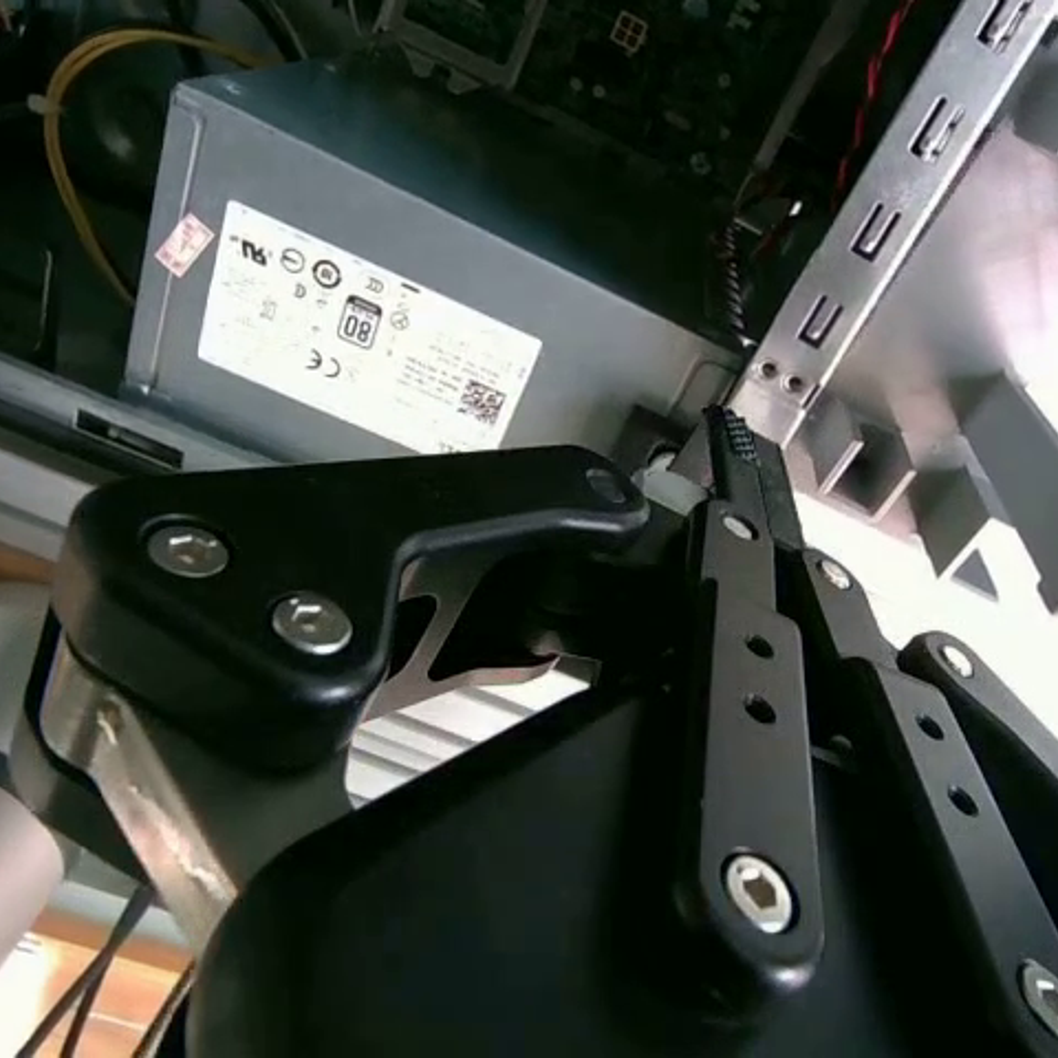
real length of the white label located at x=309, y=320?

7.7 cm

